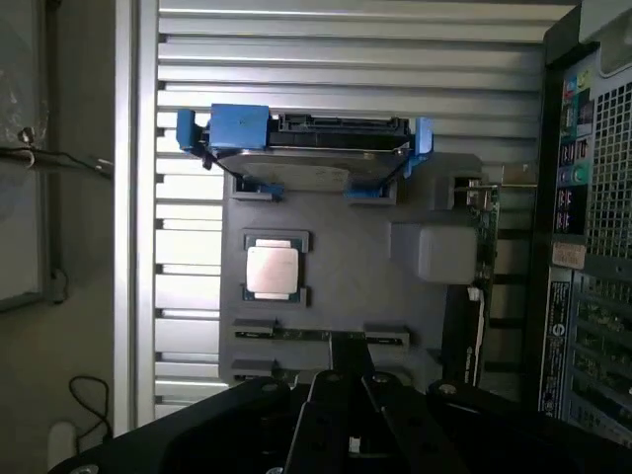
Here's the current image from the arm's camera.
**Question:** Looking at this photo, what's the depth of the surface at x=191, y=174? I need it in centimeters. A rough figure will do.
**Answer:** 34 cm

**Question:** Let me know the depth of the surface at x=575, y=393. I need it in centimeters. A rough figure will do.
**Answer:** 30 cm

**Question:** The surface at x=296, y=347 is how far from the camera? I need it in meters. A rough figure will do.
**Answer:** 0.34 m

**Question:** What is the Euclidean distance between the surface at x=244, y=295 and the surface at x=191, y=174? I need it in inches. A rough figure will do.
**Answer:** 5 in

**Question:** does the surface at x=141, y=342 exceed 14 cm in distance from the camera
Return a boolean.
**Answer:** True

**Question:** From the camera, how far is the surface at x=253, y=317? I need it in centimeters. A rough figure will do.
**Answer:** 34 cm

